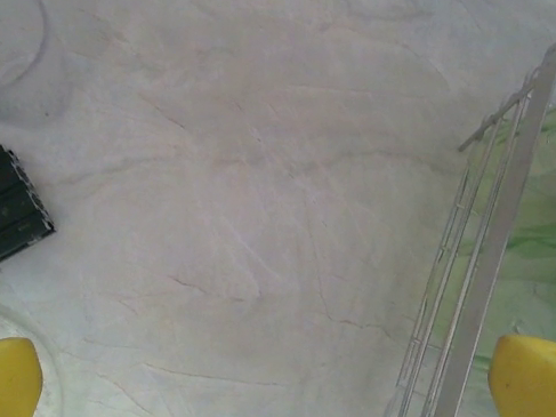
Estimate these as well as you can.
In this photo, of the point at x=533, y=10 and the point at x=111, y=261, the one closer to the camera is the point at x=111, y=261.
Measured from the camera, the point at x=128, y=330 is 27 centimeters away.
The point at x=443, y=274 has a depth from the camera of 31 centimeters.
